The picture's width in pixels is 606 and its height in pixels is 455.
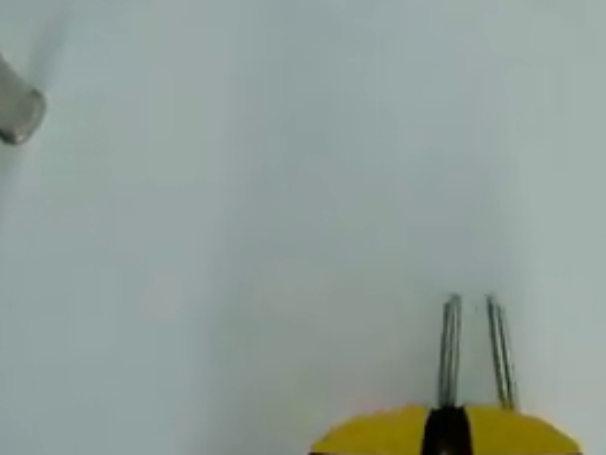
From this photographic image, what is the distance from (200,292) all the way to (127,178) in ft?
0.17

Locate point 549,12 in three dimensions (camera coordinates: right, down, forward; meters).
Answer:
(0.098, -0.090, 0.167)

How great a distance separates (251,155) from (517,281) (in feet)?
0.31

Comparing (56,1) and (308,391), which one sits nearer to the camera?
(308,391)

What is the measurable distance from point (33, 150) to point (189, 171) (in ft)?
0.26

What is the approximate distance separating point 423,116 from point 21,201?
158 mm

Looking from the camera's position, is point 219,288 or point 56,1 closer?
point 219,288

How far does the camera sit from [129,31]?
0.640ft

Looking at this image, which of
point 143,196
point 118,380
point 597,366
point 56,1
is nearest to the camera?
point 597,366

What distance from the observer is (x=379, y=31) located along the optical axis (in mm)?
174

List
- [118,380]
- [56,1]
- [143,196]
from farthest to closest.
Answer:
[56,1], [143,196], [118,380]

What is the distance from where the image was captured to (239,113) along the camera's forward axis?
0.550 ft

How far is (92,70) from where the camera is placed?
0.621ft

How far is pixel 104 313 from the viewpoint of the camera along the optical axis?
148 mm

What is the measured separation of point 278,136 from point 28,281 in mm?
107

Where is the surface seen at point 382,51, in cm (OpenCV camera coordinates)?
(2.7, -6.5, 16.9)

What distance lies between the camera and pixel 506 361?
0.12 m

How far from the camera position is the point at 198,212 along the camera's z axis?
155 mm

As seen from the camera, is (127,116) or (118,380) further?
(127,116)

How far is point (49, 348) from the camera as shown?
0.15 meters

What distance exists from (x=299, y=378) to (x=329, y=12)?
0.447ft

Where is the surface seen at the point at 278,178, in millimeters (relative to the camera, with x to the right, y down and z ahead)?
(-8, -16, 156)

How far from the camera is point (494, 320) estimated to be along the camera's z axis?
128mm
